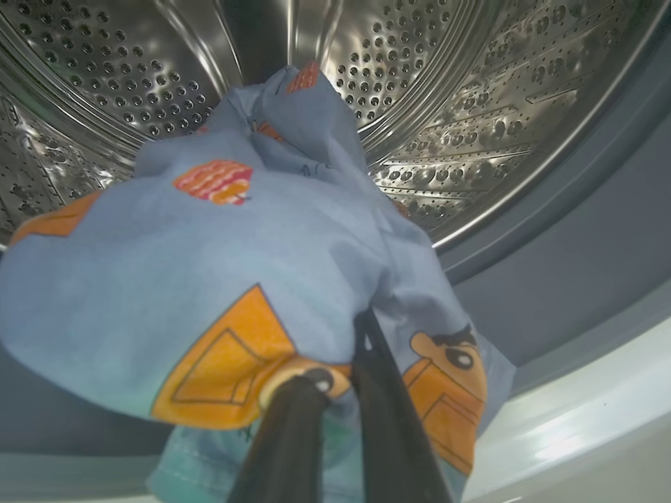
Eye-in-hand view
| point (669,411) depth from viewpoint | 15 centimetres |
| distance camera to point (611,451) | 17 centimetres |
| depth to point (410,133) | 35 centimetres |
